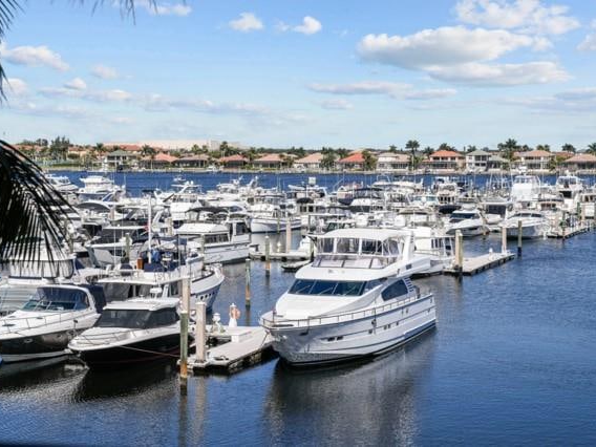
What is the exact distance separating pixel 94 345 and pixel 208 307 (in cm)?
1299

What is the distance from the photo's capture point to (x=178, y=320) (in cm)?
3253

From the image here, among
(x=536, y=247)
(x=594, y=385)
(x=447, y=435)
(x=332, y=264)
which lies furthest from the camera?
(x=536, y=247)

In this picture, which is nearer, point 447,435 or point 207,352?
point 447,435

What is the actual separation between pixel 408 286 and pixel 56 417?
52.8 ft

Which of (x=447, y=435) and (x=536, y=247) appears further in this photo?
(x=536, y=247)

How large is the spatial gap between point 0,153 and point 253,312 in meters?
36.7

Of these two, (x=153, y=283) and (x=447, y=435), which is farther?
(x=153, y=283)

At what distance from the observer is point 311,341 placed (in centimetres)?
3056

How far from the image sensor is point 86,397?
91.6 feet

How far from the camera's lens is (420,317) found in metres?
36.6

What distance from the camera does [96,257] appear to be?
2144 inches

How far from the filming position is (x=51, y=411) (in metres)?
26.6

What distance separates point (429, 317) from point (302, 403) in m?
11.8

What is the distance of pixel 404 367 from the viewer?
32.0 metres

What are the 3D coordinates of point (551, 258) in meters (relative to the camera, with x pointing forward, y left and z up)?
(67.30, -20.12, -2.79)

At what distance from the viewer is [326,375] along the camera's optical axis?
1201 inches

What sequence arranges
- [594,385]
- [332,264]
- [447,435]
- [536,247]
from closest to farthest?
[447,435] → [594,385] → [332,264] → [536,247]

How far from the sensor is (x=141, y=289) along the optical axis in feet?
116

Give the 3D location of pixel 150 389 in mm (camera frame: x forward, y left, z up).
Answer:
(28691, 4975, -5613)

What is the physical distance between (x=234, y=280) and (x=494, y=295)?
52.8 ft

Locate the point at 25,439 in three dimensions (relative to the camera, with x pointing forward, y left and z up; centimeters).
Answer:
(2385, 763, -604)

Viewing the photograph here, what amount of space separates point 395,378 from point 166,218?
45.7 metres
